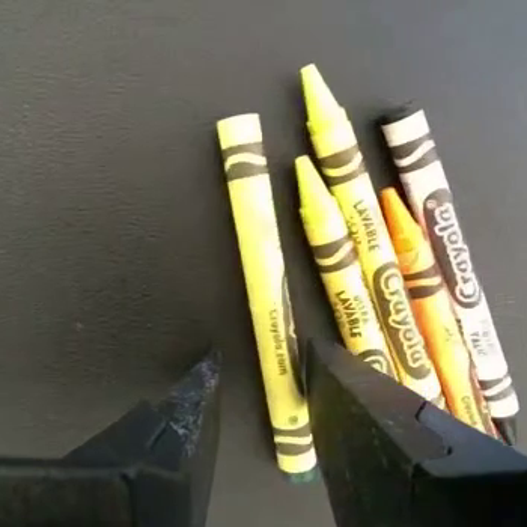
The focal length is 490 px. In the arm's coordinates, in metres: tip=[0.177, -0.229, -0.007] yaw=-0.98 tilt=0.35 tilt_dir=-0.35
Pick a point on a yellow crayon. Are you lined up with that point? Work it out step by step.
Yellow crayon: pixel (264, 301)
Going straight down, the gripper lands at: (251, 360)
Offset right in the picture ≈ 0.000 m
Offset up in the picture ≈ 0.014 m
Picture right, in the arm's axes = (cos(yaw), sin(yaw)) = (cos(-0.98), sin(-0.98)) = (0.557, -0.830)
Picture up, in the arm's axes = (-sin(yaw), cos(yaw)) = (0.830, 0.557)
Move = offset right · picture right + offset up · picture up = 0.000 · (0.557, -0.830) + 0.014 · (0.830, 0.557) = (0.012, 0.008) m
New position = tip + move = (0.177, -0.229) + (0.012, 0.008) = (0.189, -0.221) m
Length of the move = √(0.012² + 0.008²) = 0.014 m
Lined up (within 0.02 m)? 0.014 < 0.02, so yes
